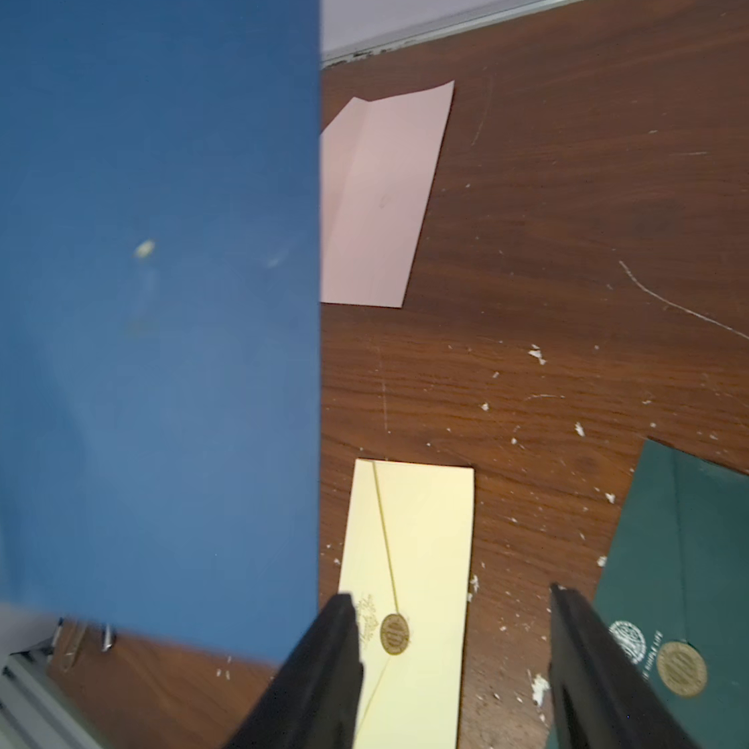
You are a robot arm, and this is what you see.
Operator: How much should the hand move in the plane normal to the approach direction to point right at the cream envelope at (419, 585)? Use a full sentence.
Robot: It's 0.014 meters left and 0.204 meters down in the gripper's frame.
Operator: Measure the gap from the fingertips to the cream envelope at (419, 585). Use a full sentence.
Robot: Measured from the fingertips, the cream envelope at (419, 585) is 0.264 meters away.
